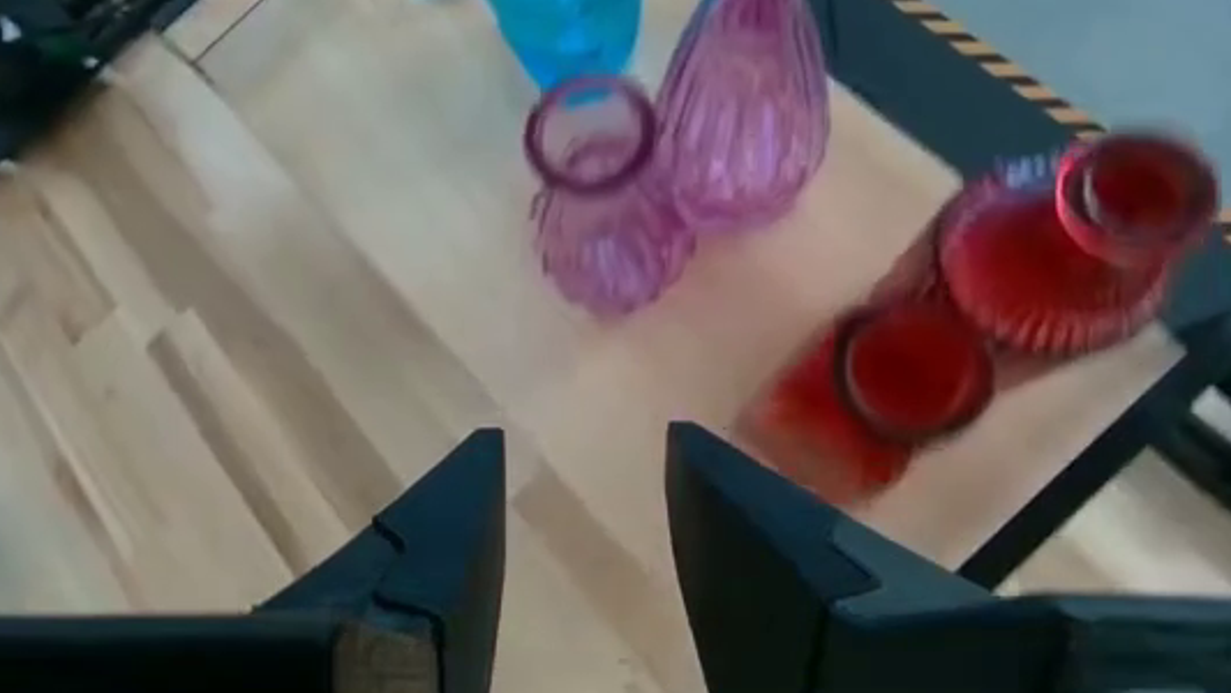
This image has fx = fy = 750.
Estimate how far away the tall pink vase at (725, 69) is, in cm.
25.8
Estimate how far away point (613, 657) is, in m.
0.411
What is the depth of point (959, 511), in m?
0.263
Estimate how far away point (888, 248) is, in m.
0.291
